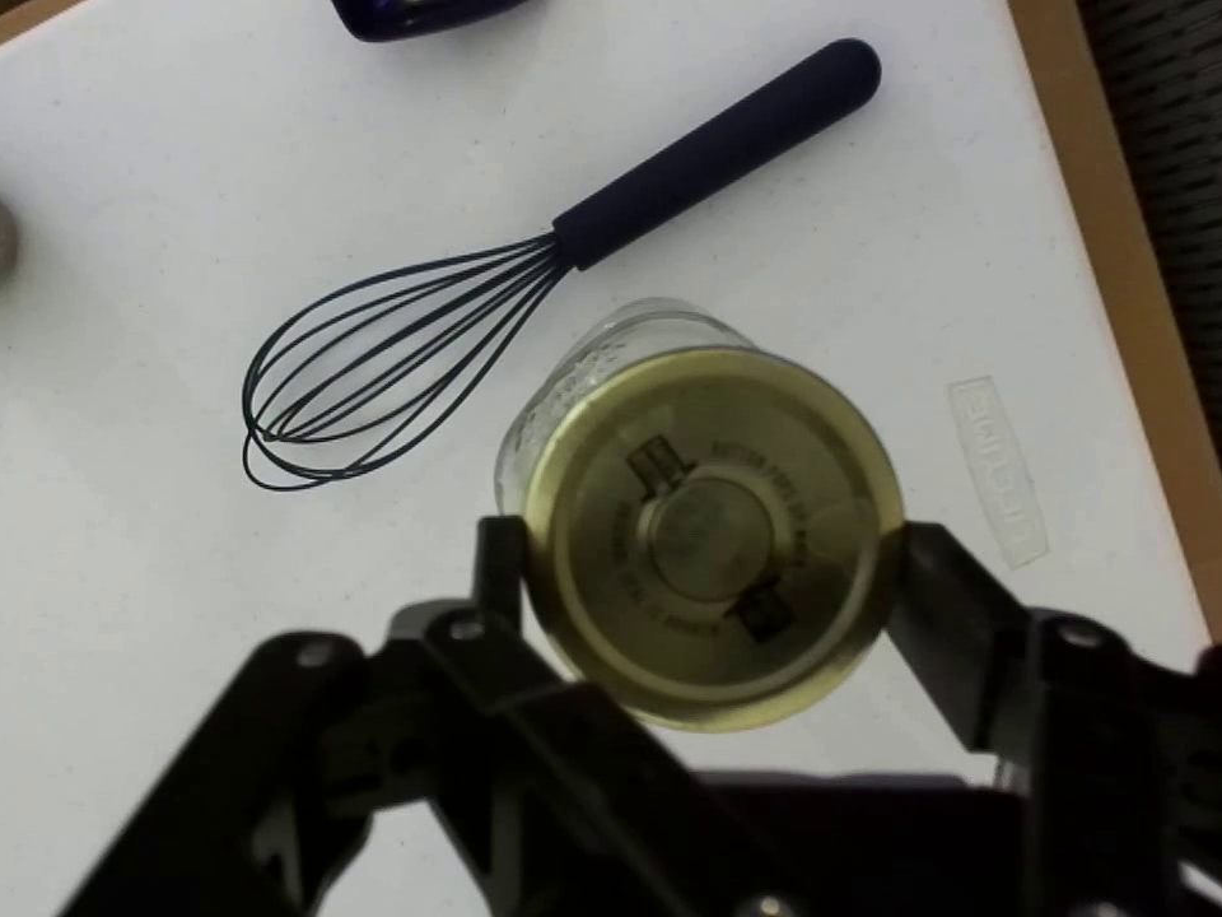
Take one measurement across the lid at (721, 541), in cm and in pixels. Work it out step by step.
Real span ≈ 6.4 cm
Opposite edges: (562, 424), (866, 648)
Span in pixels = √((866 − 562)² + (648 − 424)²) = 378 px
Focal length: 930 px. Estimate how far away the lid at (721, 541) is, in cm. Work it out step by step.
Distance = focal length × real span ÷ span in pixels = 930 × 6.4 ÷ 378 = 15.7 cm
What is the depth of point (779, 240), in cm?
35.0
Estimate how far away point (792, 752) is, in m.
0.39
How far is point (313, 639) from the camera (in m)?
0.11
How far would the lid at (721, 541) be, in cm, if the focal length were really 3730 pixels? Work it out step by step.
Distance = focal length × real span ÷ span in pixels = 3730 × 6.4 ÷ 378 = 63.2 cm
